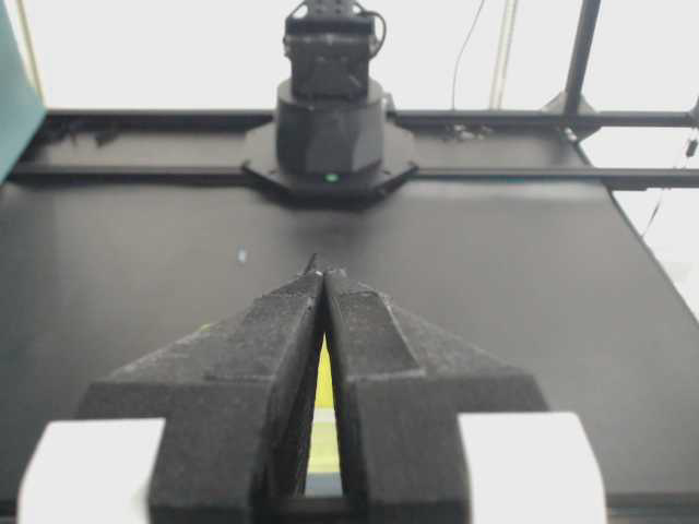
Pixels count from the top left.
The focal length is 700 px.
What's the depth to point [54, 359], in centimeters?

That's 56.5 centimeters.

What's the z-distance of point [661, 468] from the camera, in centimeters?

Depth: 47.9 centimeters.

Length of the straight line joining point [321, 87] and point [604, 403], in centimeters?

Around 43.2 centimeters.

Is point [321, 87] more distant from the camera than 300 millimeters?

yes

